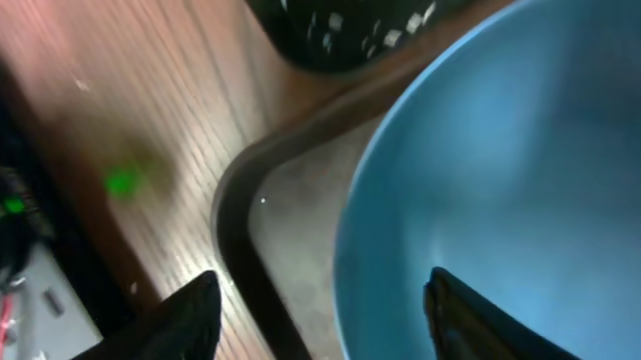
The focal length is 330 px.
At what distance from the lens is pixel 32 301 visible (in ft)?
0.58

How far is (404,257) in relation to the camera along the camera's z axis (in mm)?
142

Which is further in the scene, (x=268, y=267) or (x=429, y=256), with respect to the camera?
(x=268, y=267)

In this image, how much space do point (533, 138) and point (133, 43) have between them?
199mm

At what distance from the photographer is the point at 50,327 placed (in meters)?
0.18

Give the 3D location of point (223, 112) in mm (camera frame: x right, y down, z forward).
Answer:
(-48, -34, 168)

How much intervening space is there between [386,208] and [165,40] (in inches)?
5.52

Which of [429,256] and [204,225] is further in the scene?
[204,225]

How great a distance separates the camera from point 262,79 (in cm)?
16.2

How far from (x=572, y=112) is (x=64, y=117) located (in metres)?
0.26

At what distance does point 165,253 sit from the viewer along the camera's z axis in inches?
7.33

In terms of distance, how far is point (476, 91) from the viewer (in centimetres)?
12.1

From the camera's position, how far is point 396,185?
5.11 inches

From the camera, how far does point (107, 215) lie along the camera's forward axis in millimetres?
190

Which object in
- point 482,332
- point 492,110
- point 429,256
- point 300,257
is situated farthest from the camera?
point 300,257

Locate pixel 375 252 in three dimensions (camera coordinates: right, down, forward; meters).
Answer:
(0.023, 0.030, 0.131)

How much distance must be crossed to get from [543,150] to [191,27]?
174 mm

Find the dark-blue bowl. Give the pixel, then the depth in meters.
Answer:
(501, 150), 0.136 meters
